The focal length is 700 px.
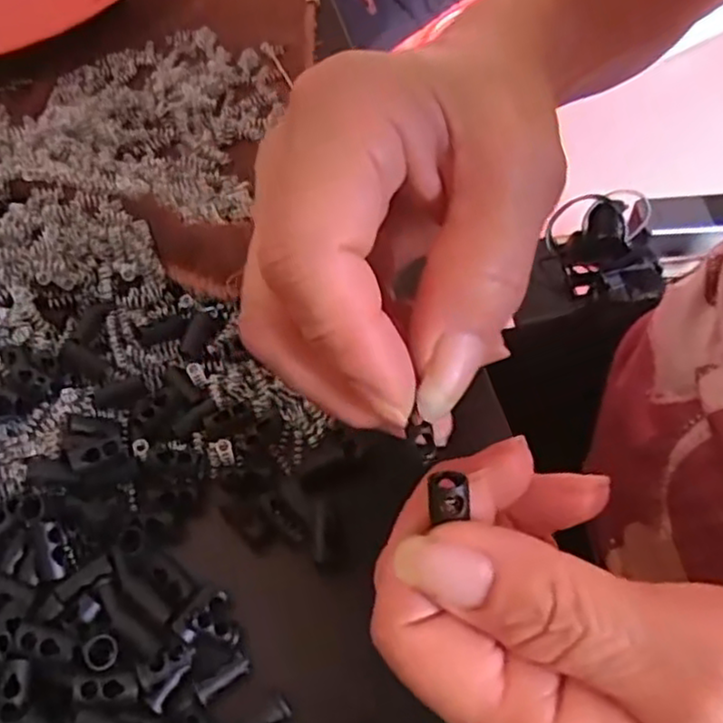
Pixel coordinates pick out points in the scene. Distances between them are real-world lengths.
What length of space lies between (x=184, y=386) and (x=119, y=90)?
0.188m

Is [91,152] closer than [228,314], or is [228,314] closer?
[228,314]

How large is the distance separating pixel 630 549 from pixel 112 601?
10.41 inches

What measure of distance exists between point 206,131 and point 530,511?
23.6 cm

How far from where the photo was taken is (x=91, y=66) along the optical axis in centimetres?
36.2

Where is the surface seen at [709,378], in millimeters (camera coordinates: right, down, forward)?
(159, 7, 336)

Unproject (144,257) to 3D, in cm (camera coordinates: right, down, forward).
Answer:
(-8.8, -4.3, 27.5)

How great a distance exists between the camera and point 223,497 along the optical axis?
0.787 feet

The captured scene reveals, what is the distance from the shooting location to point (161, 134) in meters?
0.332

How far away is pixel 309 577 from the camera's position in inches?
9.23

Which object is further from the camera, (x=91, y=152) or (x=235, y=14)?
(x=235, y=14)

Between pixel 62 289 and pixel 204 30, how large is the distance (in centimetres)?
18.6

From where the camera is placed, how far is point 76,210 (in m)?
0.286

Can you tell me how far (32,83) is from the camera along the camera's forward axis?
364mm

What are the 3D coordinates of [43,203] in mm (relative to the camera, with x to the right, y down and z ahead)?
(-137, -68, 287)

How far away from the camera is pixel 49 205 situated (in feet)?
0.937

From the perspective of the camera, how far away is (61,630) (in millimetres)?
216

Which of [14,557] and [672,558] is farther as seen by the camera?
[672,558]

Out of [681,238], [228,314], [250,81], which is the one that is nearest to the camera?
[228,314]

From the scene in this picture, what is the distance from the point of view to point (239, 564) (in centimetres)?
23.7

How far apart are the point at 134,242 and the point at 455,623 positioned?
196mm

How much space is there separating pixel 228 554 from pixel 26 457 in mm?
81

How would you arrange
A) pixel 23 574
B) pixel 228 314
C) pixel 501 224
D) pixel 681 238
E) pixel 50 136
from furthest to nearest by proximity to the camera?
pixel 681 238 → pixel 50 136 → pixel 228 314 → pixel 23 574 → pixel 501 224
